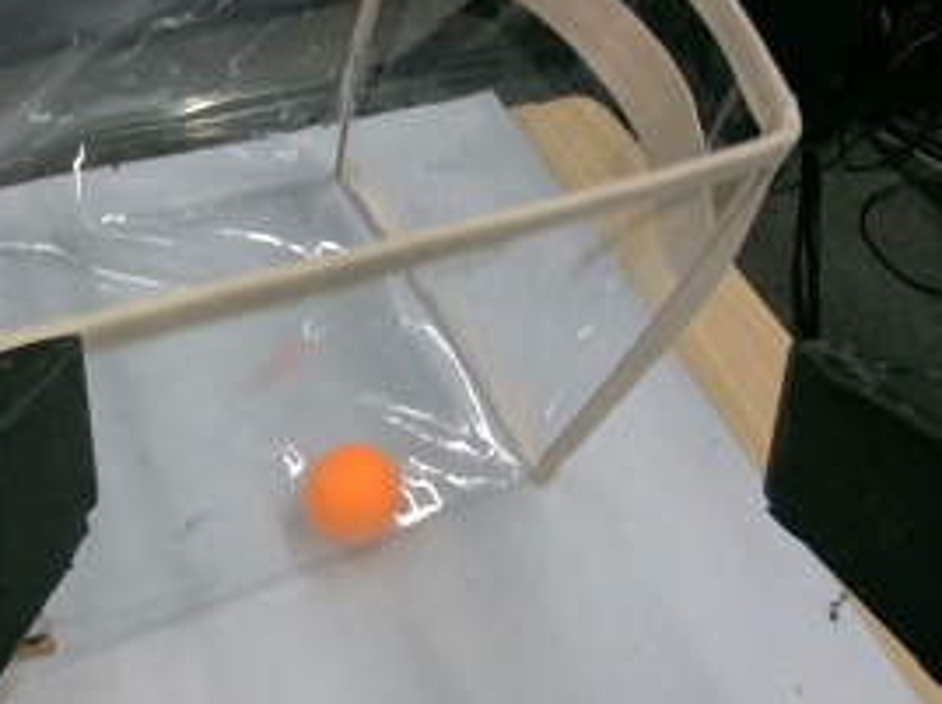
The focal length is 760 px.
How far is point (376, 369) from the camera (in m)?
0.374
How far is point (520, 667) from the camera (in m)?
0.312
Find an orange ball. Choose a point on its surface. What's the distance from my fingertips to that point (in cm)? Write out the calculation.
Where the fingertips would meet: at (426, 368), depth ≈ 11.2 cm
Orange ball: at (348, 499), depth ≈ 31.0 cm
Forward = object depth - fingertip depth = 31.0 - 11.2 = 19.8 cm
Right of the fingertips ≈ -1.6 cm
Down from the fingertips ≈ 6.5 cm
Distance = √(forward² + right² + down²) = √(19.8² + (-1.6)² + 6.5²) = 20.9 cm
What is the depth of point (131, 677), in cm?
28.8
